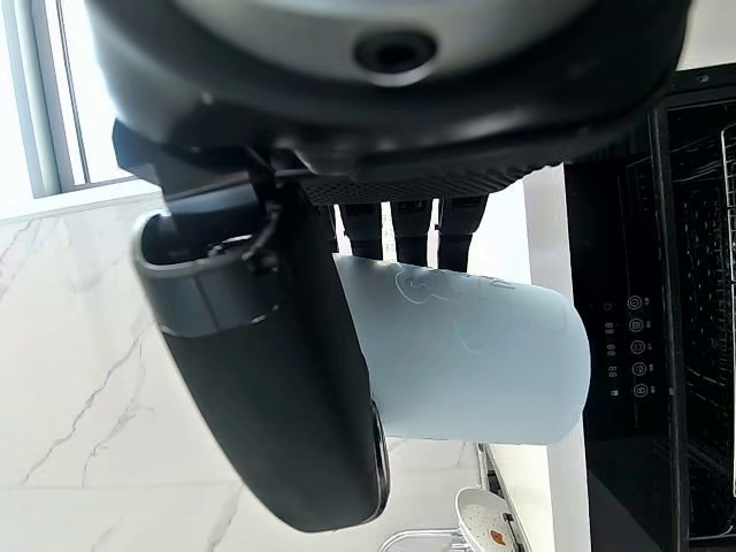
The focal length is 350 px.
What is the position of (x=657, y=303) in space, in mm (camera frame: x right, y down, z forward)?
(321, 19, 382)

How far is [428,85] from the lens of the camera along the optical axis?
46 mm

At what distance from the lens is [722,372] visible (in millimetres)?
392

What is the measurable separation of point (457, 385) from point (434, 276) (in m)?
0.043

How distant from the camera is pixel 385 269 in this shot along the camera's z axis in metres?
0.145

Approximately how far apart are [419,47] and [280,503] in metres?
0.100

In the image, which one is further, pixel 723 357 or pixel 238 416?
pixel 723 357

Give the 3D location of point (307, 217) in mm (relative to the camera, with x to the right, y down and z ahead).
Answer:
(-12, -14, 71)

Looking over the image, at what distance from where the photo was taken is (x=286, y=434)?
2.96 inches

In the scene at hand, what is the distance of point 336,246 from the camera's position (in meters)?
0.157

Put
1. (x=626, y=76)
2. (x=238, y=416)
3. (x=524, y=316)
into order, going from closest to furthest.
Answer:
(x=626, y=76), (x=238, y=416), (x=524, y=316)

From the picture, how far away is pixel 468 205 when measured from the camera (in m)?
0.139

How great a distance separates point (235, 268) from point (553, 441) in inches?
5.90

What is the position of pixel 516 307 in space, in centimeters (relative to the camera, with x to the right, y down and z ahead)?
(6.0, 0.9, 13.9)

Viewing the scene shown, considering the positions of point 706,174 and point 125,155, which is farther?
point 706,174

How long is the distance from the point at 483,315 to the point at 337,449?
7.9cm

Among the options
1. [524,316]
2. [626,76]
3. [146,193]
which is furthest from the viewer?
[146,193]

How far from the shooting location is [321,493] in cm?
8.7

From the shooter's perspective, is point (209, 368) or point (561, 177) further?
point (561, 177)

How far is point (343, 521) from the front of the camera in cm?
9.6

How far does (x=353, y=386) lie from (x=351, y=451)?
1.6 centimetres

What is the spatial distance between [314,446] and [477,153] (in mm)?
69

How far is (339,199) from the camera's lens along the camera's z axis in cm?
9.1
